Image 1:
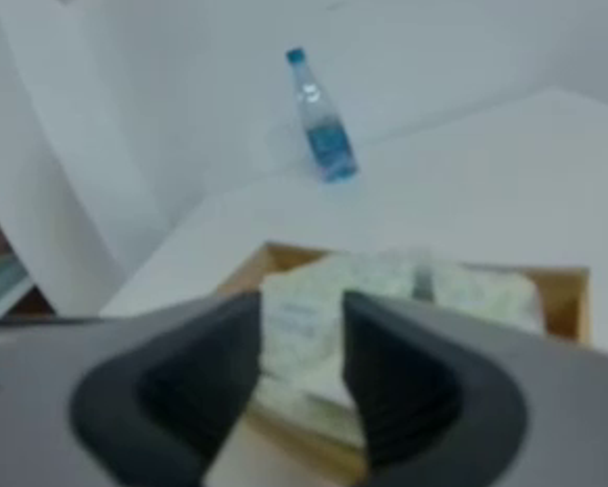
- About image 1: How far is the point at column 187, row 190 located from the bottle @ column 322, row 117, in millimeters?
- 408mm.
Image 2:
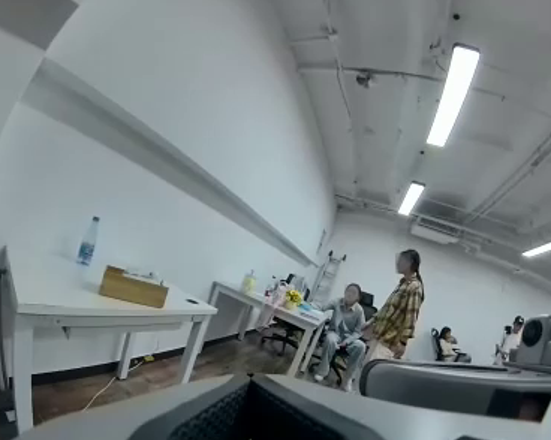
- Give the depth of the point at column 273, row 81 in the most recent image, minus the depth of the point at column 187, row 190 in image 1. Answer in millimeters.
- 1092mm.
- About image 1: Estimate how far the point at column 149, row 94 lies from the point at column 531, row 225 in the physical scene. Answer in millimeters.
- 703mm.
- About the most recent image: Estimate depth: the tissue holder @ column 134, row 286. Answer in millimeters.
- 610mm.
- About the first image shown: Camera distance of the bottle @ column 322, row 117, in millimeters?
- 458mm.
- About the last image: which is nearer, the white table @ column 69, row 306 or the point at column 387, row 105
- The white table @ column 69, row 306.
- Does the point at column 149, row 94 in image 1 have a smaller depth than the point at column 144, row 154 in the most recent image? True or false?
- True.
